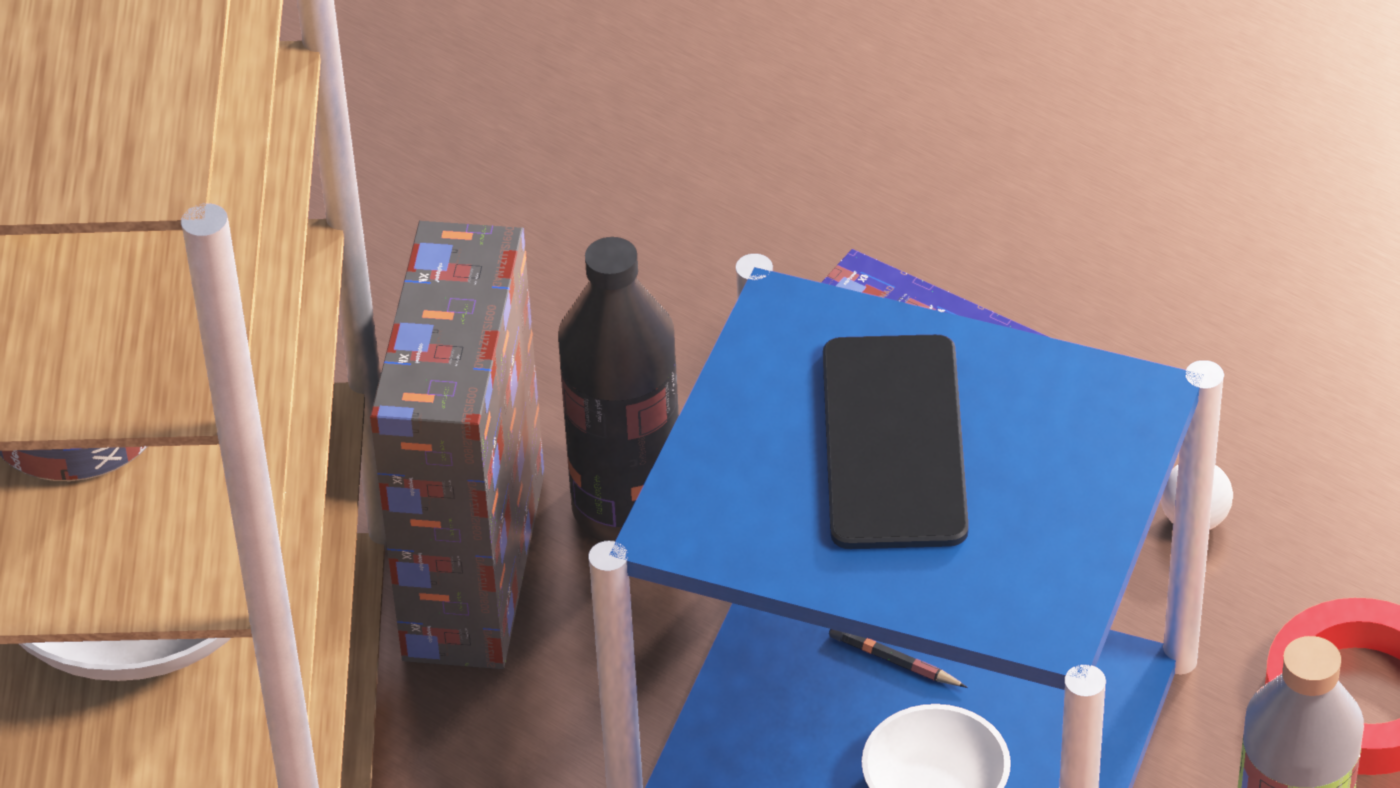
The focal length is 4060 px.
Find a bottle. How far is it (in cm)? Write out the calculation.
Location: (1302, 724)
Edge pixels: (1247, 709), (1363, 721)
Span in pixels = sqrt((1363 - 1247)^2 + (721 - 709)^2) = 117 px
Real span ≈ 6.1 cm
Depth = focal length * real span / span in pixels = 4060 * 6.1 / 117 = 211.7 cm
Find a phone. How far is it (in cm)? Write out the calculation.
Location: (894, 442)
Edge pixels: (827, 444), (961, 438)
Span in pixels = sqrt((961 - 827)^2 + (444 - 438)^2) = 134 px
Real span ≈ 7.1 cm
Depth = focal length * real span / span in pixels = 4060 * 7.1 / 134 = 215.1 cm
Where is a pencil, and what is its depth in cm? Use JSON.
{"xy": [896, 657], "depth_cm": 234.7}
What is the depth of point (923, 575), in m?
2.10
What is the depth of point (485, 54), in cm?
274.4
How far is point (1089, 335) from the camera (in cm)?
254.6
